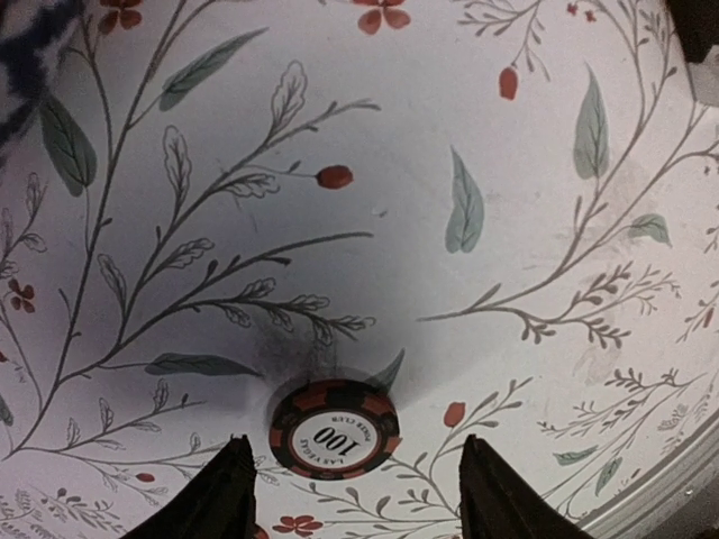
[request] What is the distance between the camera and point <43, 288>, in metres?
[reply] 0.086
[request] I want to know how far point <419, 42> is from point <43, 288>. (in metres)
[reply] 0.122
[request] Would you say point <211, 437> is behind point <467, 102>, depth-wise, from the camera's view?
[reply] Yep
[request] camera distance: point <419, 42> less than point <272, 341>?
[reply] Yep
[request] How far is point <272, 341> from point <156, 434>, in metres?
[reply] 0.058
